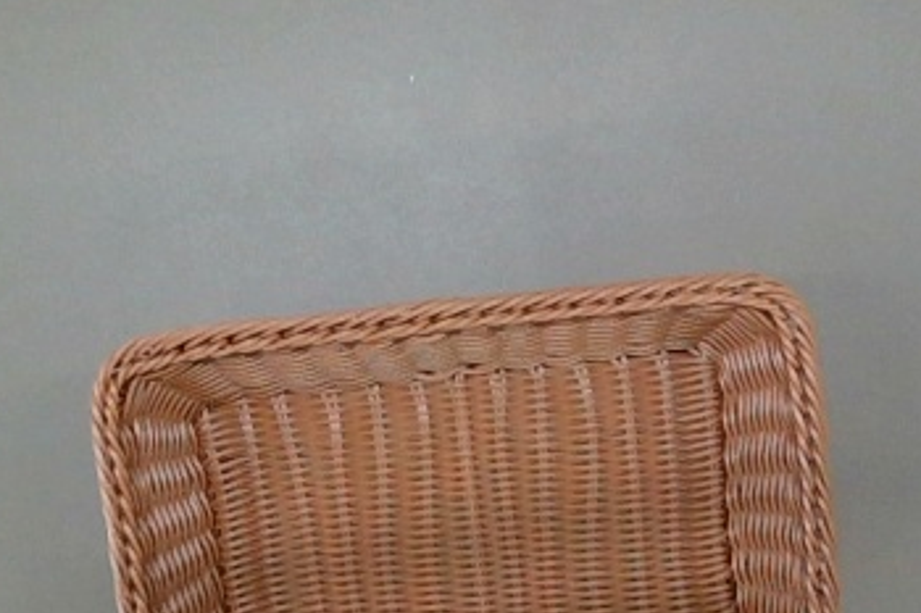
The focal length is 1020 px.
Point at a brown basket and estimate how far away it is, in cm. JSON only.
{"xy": [451, 545], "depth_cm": 54.3}
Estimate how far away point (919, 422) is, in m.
0.549
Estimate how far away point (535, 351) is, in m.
0.521
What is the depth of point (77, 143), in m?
0.522
